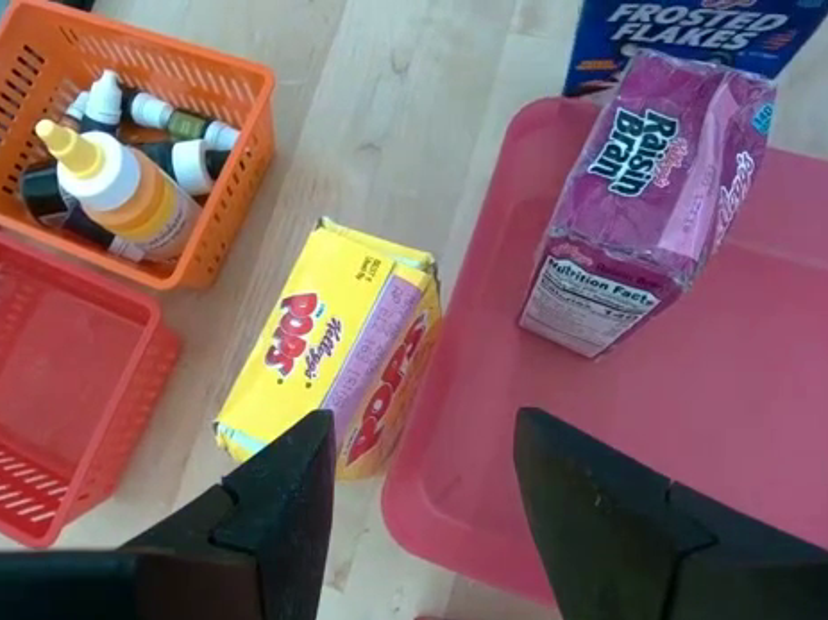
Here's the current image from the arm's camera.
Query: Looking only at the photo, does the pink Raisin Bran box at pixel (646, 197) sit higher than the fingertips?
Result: yes
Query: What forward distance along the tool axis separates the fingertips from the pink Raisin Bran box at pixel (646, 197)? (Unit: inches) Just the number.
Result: 2.7
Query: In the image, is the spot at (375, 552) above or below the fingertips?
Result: below
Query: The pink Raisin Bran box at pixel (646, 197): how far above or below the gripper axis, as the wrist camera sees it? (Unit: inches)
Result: up by 1.4
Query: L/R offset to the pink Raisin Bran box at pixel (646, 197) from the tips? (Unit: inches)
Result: right by 2.7
